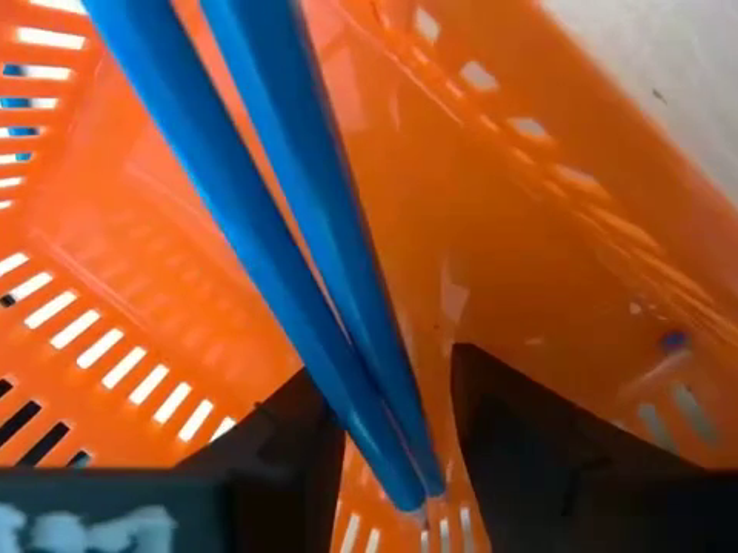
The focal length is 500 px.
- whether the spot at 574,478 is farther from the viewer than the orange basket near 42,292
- no
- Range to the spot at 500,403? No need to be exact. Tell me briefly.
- 8 centimeters from the camera.
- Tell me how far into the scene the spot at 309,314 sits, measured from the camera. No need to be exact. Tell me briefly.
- I'd say 7 centimeters.
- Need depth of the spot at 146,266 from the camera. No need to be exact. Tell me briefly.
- The camera is 15 centimeters from the spot at 146,266.
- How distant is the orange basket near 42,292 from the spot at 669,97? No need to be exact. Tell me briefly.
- Roughly 17 centimeters.
